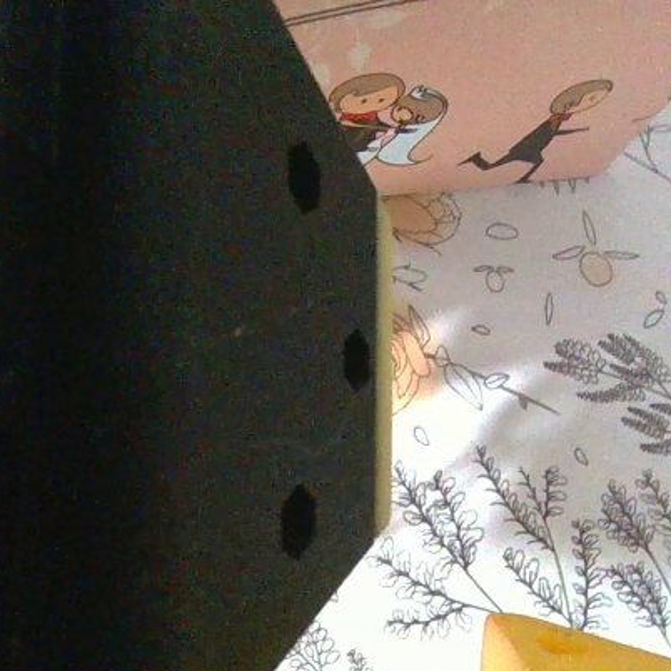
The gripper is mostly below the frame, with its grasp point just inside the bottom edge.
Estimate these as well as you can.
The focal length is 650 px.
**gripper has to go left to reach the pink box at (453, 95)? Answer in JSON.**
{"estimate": false}

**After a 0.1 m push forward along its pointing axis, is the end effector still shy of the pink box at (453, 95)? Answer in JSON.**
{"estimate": false}

